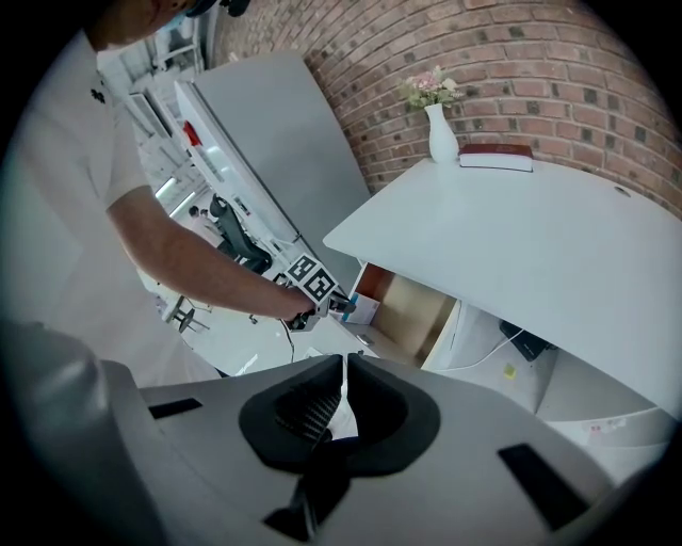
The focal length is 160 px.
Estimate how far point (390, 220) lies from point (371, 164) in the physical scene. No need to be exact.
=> 692 millimeters.
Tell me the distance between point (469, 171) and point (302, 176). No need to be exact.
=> 664 millimeters.
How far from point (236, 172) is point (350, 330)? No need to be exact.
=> 723 millimeters.
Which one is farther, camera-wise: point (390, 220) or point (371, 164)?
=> Point (371, 164).
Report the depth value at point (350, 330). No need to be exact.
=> 427 millimeters.
